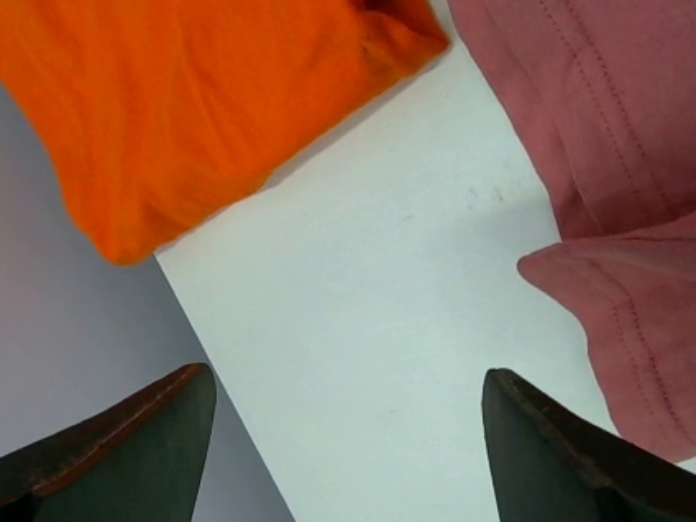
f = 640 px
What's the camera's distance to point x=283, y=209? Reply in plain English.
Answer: I'd estimate 298mm.
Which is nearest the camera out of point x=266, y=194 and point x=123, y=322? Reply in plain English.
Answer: Point x=266, y=194 is closer.
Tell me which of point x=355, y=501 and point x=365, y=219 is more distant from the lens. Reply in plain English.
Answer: My answer is point x=355, y=501.
